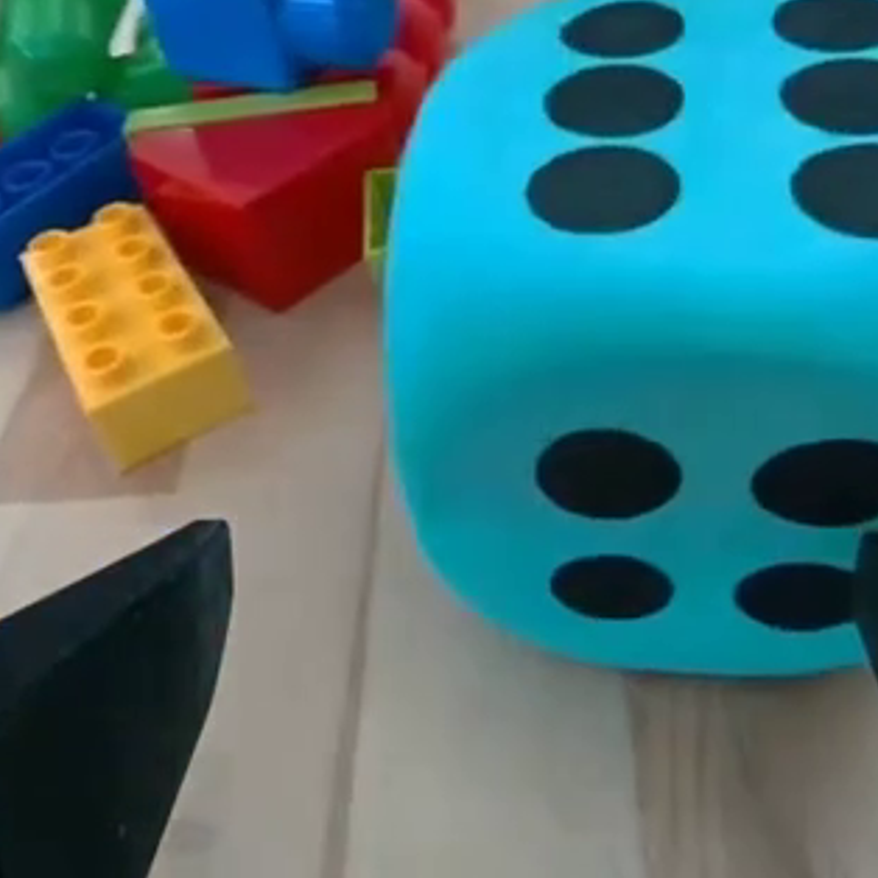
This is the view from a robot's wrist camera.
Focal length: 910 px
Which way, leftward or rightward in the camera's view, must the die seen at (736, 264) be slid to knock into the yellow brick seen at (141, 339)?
leftward
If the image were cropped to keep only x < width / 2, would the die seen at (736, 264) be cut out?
yes
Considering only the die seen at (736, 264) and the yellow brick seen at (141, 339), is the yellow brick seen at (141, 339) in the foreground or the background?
the background
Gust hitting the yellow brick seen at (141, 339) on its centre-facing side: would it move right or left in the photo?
left
